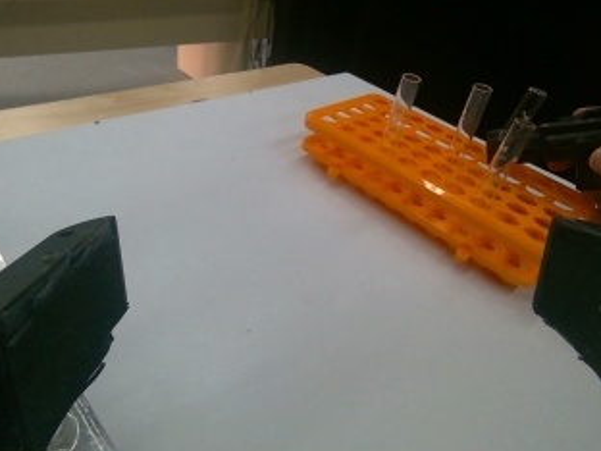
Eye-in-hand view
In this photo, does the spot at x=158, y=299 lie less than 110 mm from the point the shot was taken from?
no
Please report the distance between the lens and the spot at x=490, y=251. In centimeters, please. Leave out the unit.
32.9
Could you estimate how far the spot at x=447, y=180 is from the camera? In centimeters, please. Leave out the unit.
34.8
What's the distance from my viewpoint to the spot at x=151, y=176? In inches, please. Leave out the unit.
14.1
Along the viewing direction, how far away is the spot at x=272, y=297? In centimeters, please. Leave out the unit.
28.0
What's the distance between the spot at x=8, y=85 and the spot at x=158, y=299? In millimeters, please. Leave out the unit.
2043
